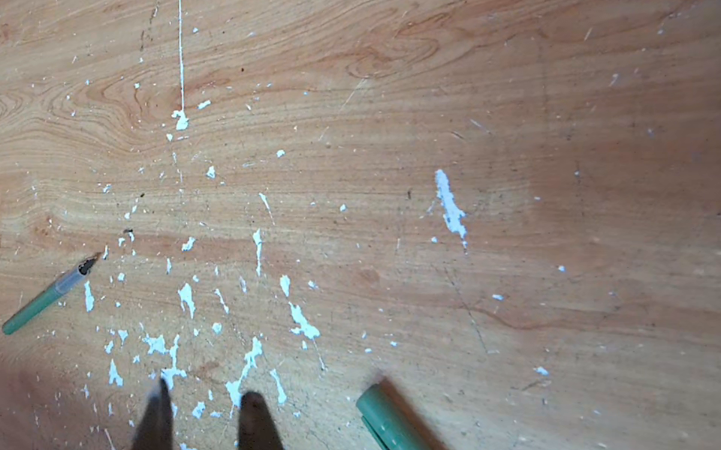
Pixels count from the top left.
[INFO] measured depth of the spot at pixel (308, 290) (millimetres): 269
[INFO] the spot at pixel (482, 265) ↔ the spot at pixel (327, 129) distance (millimetres): 94
[INFO] the spot at pixel (482, 265) z-depth (millimetres): 239
[INFO] dist the spot at pixel (471, 295) to the spot at pixel (586, 157) (millimetres): 67
[INFO] the spot at pixel (471, 295) range from camera (millimetres): 240
